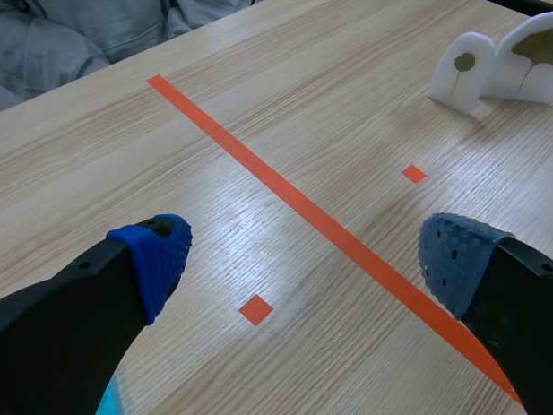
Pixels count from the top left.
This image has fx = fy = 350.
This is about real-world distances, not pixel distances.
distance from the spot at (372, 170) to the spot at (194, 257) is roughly 200 mm
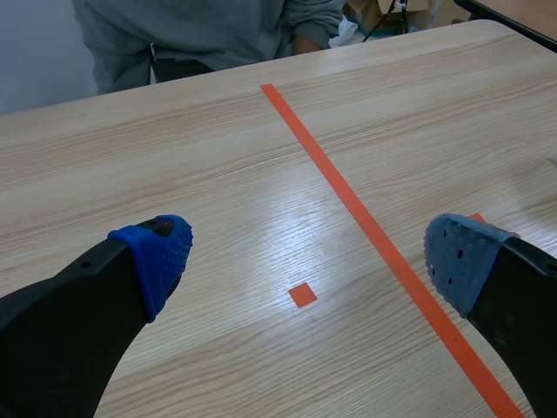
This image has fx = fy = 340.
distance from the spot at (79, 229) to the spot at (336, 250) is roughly 265 mm
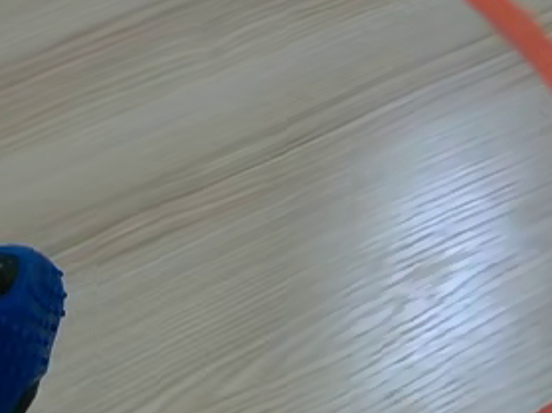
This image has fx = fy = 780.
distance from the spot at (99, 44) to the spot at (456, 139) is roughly 207 mm
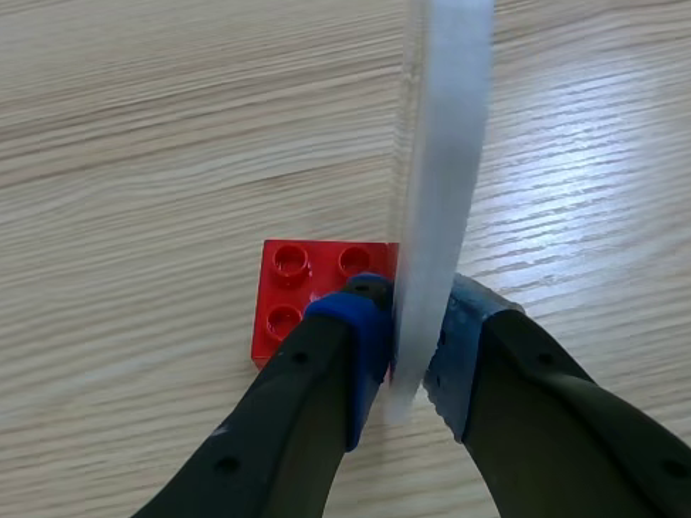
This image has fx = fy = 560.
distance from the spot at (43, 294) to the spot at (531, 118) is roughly 178 mm
